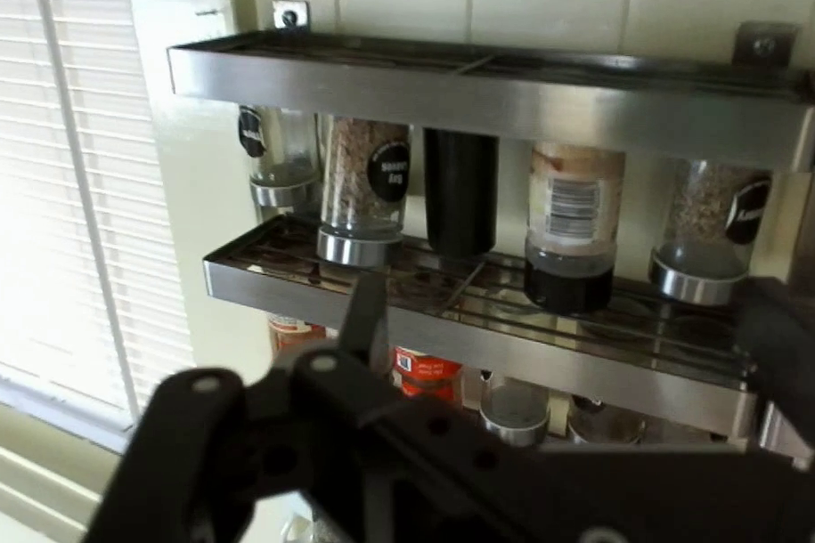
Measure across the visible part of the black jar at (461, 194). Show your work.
Physical size ≈ 3.8 cm
Edges: (425, 194), (497, 194)
Apparent size = 497 − 425 = 72 px
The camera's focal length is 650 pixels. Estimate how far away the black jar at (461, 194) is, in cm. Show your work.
Depth = focal length × physical size ÷ apparent size = 650 × 3.8 ÷ 72 = 34.3 cm
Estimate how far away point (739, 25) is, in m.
0.310
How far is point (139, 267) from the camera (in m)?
0.683
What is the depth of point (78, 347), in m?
0.798
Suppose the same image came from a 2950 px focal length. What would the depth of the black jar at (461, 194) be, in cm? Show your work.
Depth = focal length × physical size ÷ apparent size = 2950 × 3.8 ÷ 72 = 155.7 cm
